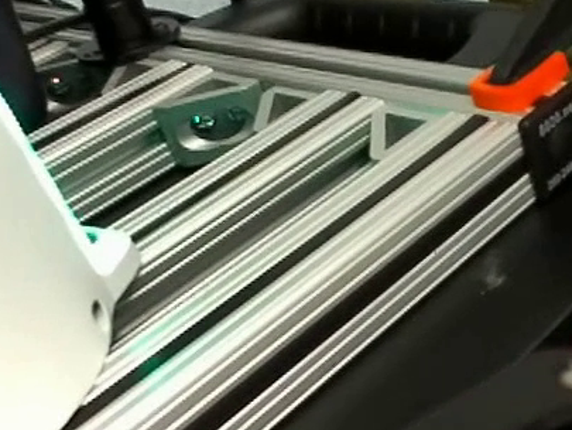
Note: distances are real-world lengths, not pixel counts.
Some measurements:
Q: How distant is the spot at <547, 111> from the spot at <475, 94>?
A: 0.031 m
Q: What's the 3D distance the spot at <252, 3> to the spot at <510, 236>?
A: 0.298 m
Q: What is the distance between the camera and the spot at <252, 3>?
A: 0.642 m
Q: the depth at the spot at <373, 232>?
A: 0.363 m
Q: What's the distance to the spot at <61, 231> from the camera position?
A: 0.356 m
Q: The spot at <510, 236> is less than 0.2 m from camera, true?
A: No
